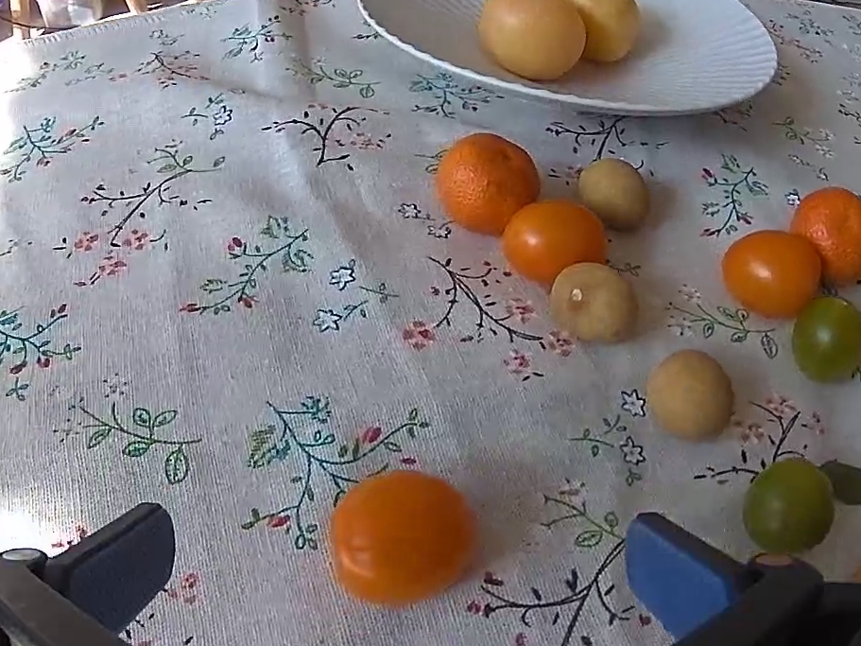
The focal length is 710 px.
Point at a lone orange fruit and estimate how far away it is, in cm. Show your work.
Location: (402, 534)
Endpoints: (393, 471), (414, 603)
Size in the image = √((414 − 393)² + (603 − 471)²) = 134 px
Real size ≈ 3.1 cm
Distance from the camera = focal length × real size ÷ size in the image = 710 × 3.1 ÷ 134 = 16.4 cm
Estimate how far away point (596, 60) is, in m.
0.324
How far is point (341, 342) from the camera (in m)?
0.216
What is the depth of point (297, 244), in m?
0.239
